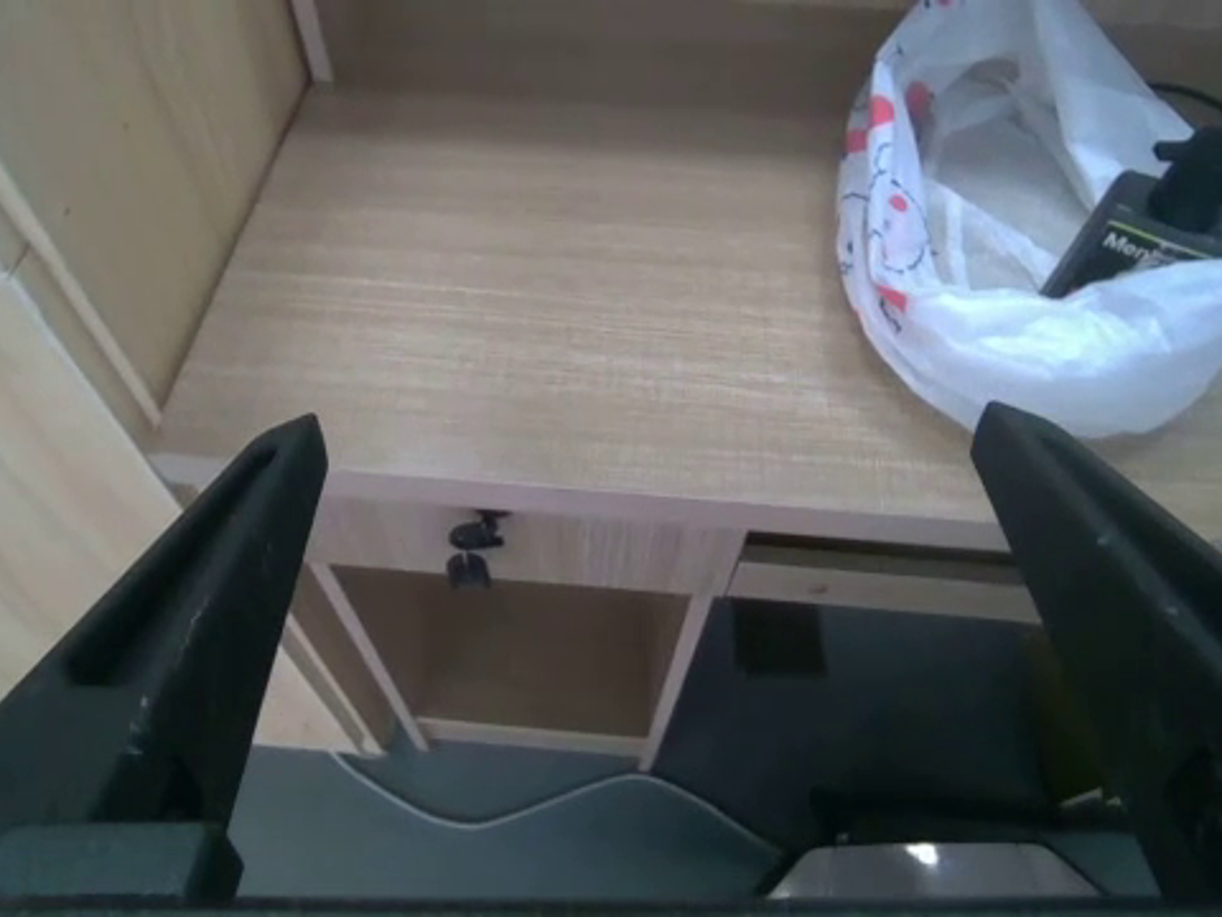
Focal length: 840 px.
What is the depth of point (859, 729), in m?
1.046
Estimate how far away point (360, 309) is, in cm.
47.3
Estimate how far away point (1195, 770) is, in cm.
8.2
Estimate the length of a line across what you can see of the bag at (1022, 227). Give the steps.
Physical size: about 25.8 cm
Endpoints: (874, 63), (1185, 407)
Apparent size = sqrt((1185 - 874)^2 + (407 - 63)^2) = 464 px
